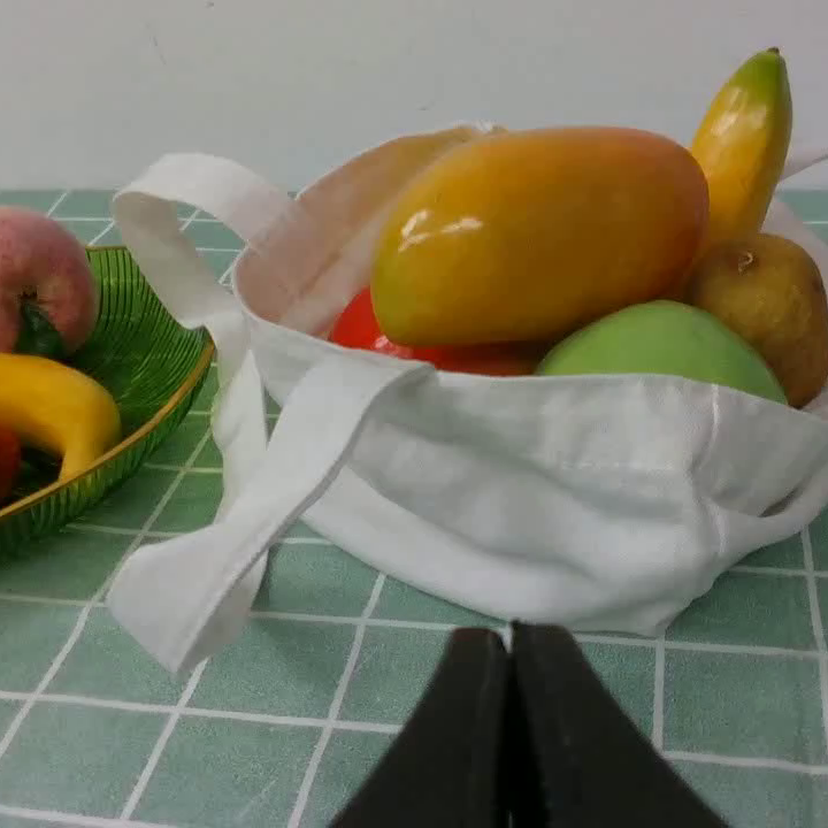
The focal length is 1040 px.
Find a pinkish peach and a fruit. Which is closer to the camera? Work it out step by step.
Pinkish peach: pixel (0, 260), depth ≈ 42.5 cm
Fruit: pixel (542, 228), depth ≈ 28.6 cm
Compare the depths: 28.6 < 42.5
Closer to the camera: fruit
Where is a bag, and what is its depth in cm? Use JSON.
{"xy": [558, 498], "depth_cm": 28.3}
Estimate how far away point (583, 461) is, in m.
0.267
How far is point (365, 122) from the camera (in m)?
0.609
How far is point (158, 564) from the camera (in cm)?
23.1
